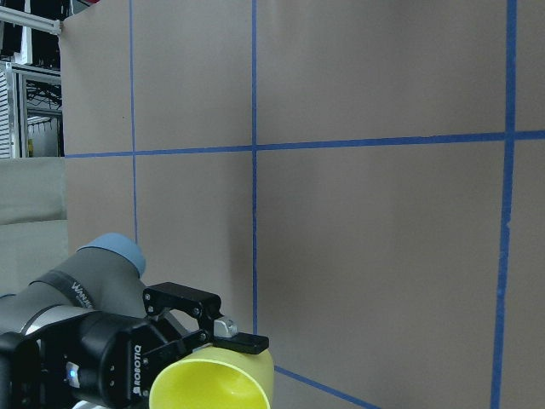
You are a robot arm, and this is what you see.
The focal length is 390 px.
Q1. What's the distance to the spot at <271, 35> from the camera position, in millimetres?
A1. Around 669 millimetres.

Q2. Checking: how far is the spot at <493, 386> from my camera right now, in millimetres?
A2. Around 482 millimetres.

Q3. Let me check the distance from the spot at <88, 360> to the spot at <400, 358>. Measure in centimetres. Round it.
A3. Around 42 centimetres.

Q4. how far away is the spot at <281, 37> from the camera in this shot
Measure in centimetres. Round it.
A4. Around 66 centimetres.

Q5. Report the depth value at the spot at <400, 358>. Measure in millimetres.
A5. Around 558 millimetres.

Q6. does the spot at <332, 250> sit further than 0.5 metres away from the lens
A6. Yep.

